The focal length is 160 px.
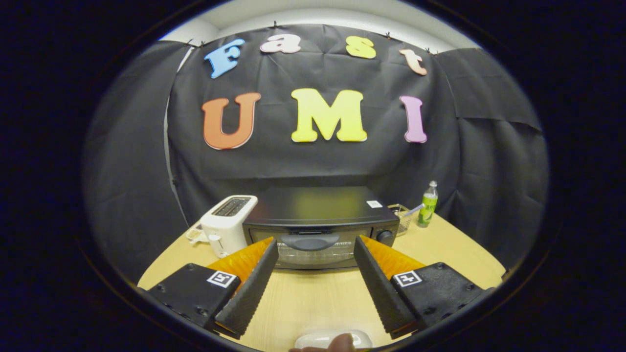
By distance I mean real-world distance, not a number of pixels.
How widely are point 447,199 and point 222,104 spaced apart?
145.7cm

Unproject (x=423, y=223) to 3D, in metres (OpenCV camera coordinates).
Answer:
(0.404, 0.180, 0.496)

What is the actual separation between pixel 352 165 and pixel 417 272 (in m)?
0.662

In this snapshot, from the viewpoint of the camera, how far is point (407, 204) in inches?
31.44

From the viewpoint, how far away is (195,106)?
1.839 feet

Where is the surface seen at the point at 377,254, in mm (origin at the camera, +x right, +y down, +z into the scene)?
(47, 65, 108)

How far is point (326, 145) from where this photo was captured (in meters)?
0.687

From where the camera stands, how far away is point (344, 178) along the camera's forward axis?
709 millimetres

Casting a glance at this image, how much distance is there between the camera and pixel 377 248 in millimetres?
118

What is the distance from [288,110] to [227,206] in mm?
520

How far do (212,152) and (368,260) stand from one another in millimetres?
796

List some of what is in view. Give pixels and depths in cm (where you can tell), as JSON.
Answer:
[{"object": "white pop-up toaster", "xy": [227, 225], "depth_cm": 32.1}, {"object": "wooden table", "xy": [313, 298], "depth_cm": 26.9}, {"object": "wire basket", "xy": [404, 217]}, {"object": "black toaster oven", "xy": [318, 215], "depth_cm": 32.2}, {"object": "small dish", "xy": [195, 235], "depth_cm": 43.8}, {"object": "green bottle", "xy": [428, 205], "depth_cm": 47.9}]

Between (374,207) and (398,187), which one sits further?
(398,187)

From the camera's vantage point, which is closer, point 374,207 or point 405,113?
point 374,207

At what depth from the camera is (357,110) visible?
665 millimetres

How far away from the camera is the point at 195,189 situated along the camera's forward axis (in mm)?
679

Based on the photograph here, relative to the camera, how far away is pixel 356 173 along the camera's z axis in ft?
2.325
